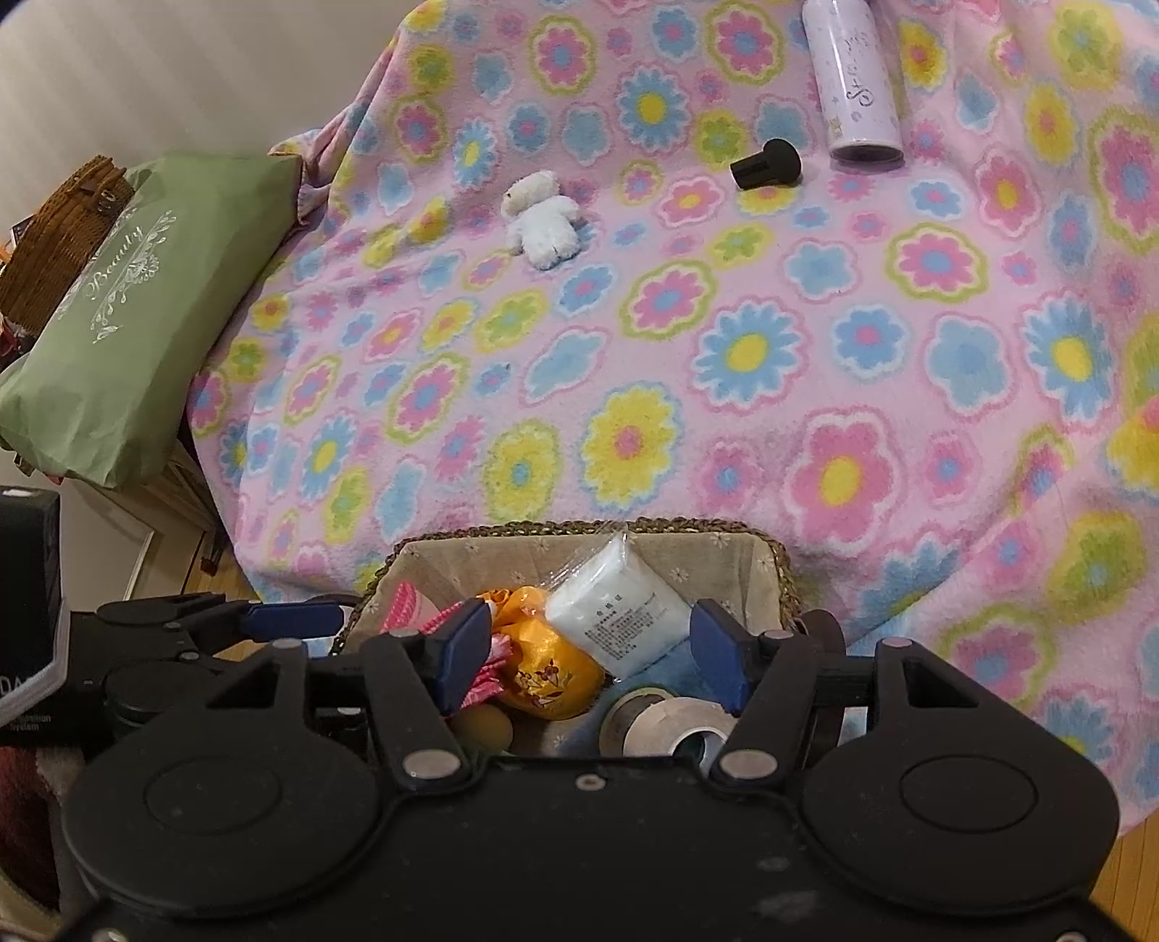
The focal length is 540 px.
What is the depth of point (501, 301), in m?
0.429
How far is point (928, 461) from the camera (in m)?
0.214
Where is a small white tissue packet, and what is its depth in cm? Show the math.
Position in the image: (613, 606)
Opposite edges: (580, 647), (659, 577)
Size in pixels = sqrt((659 - 580)**2 + (647 - 577)**2) = 106 px
Actual size ~ 5.2 cm
Distance = focal length * actual size / size in pixels = 540 * 5.2 / 106 = 26.5 cm
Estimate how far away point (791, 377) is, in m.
0.265
